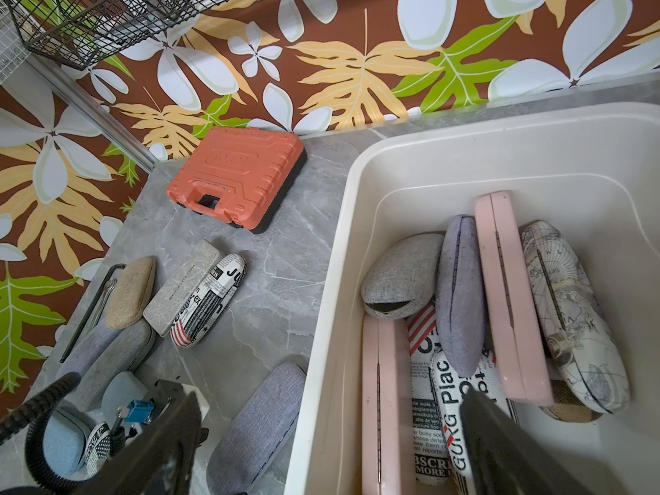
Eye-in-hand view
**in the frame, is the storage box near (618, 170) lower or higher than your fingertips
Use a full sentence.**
The storage box near (618, 170) is higher in the frame.

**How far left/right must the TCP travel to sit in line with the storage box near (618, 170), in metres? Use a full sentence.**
The lateral shift required before the jaws line up with the storage box near (618, 170) is 0.225 m right.

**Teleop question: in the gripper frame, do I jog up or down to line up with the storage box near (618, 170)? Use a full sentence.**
In the gripper's own frame, pointing straight at the storage box near (618, 170) requires the gripper to move up.

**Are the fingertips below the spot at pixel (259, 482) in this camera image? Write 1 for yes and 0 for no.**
0.

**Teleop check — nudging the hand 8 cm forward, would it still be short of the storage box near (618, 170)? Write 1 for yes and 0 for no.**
1

